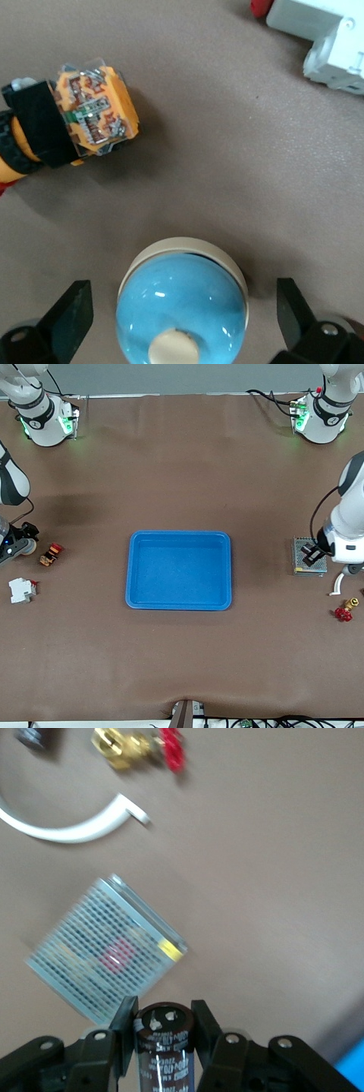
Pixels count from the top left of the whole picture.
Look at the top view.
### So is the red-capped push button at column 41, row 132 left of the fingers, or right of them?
For the red-capped push button at column 41, row 132, it's left.

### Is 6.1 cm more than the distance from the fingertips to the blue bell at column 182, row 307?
Yes

